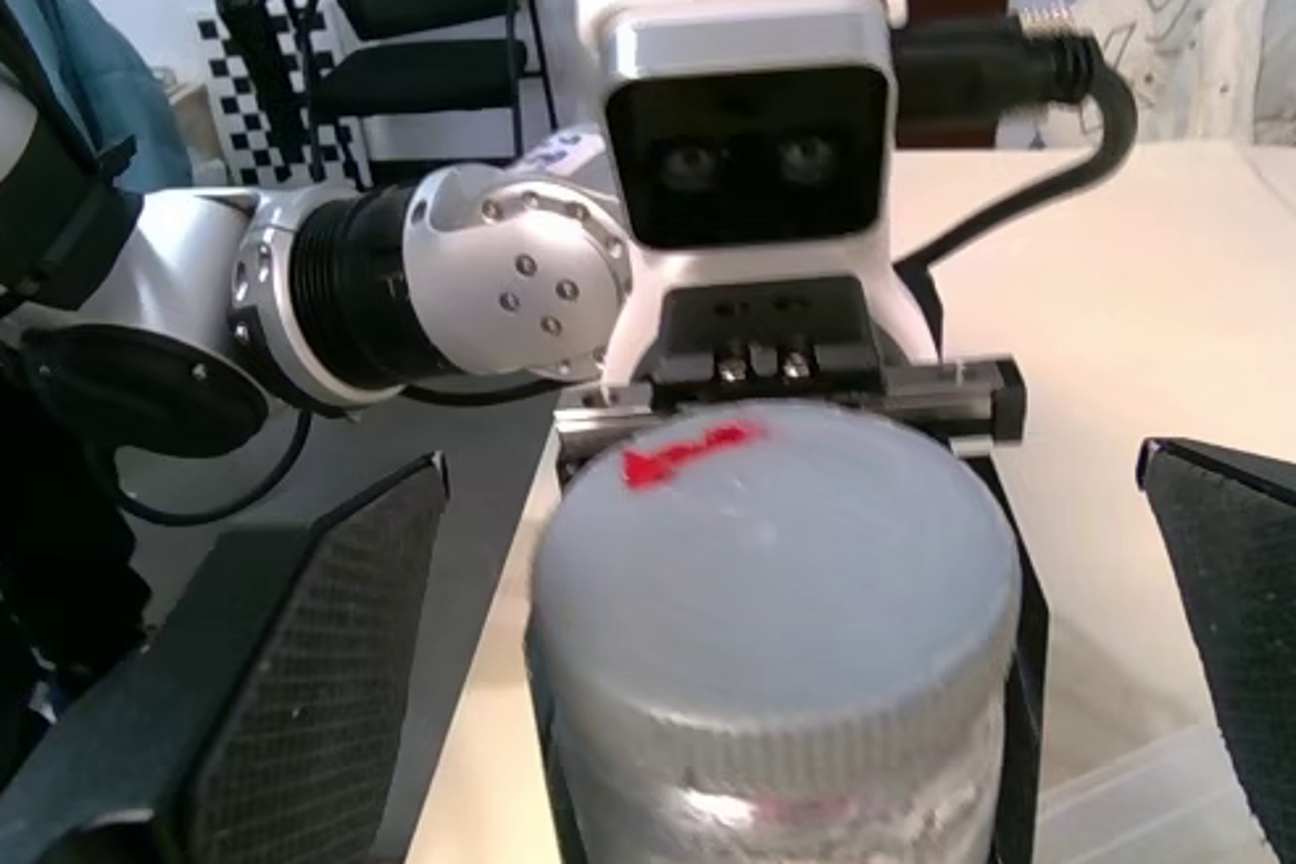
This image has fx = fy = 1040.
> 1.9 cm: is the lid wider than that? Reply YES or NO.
YES.
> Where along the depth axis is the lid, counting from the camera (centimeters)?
9.6 cm.
